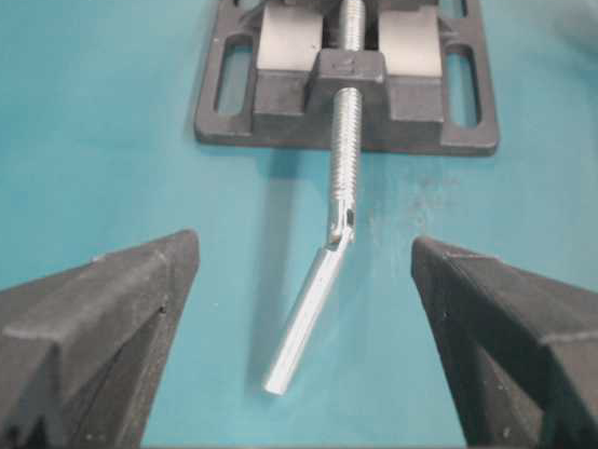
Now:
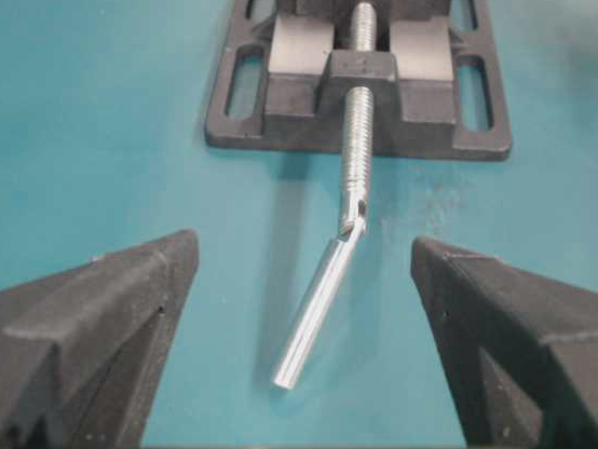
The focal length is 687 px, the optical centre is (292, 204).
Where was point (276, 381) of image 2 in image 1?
[267, 388]
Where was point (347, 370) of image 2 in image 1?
[336, 373]
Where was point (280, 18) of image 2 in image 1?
[268, 10]
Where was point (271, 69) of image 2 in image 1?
[260, 65]
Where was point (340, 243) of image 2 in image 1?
[329, 252]
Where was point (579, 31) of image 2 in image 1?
[569, 17]
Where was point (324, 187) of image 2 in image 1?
[314, 186]
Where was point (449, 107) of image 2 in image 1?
[437, 104]
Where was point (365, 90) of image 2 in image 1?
[353, 91]
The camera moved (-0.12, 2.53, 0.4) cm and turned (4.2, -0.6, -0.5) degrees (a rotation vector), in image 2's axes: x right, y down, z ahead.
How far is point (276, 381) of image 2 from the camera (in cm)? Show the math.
In image 1: (267, 388)
Lens distortion: small
Without the rotation = (267, 388) rotated by (-4.2, 0.6, 0.5) degrees = (272, 443)
Shift in y = 443 - 381 = 62 px
Pixels from centre = 443 - 204 = 239 px
Depth = (focal length * move down - pixels from centre * move ahead) / shift = (687 * 2.53 - 239 * 0.4) / 62 = (1738.11 - 95.6) / 62 = 1642.51 / 62 = 26.5 cm
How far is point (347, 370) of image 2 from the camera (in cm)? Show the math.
In image 1: (336, 373)
Lens distortion: small
Without the rotation = (336, 373) rotated by (-4.2, 0.6, 0.5) degrees = (343, 428)
Shift in y = 428 - 370 = 58 px
Pixels from centre = 428 - 204 = 224 px
Depth = (focal length * move down - pixels from centre * move ahead) / shift = (687 * 2.53 - 224 * 0.4) / 58 = (1738.11 - 89.6) / 58 = 1648.51 / 58 = 28.4 cm
